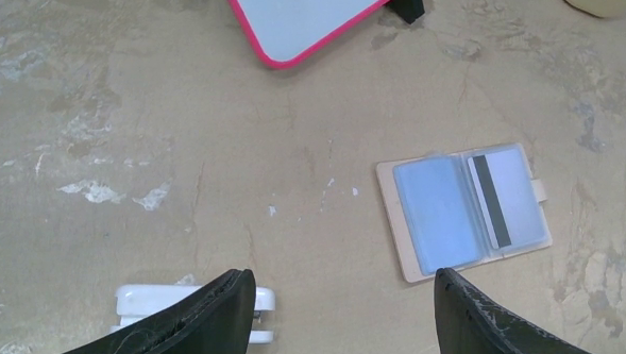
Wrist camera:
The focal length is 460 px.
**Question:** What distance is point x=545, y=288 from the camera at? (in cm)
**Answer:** about 39.4 centimeters

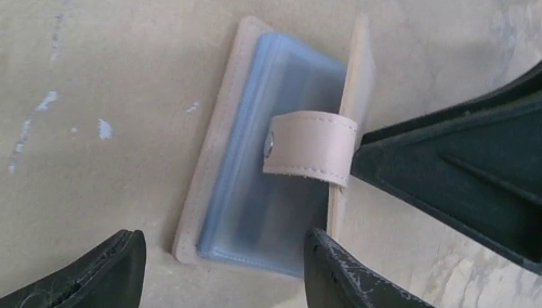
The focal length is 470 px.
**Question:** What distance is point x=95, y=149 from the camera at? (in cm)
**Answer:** about 16.4 centimeters

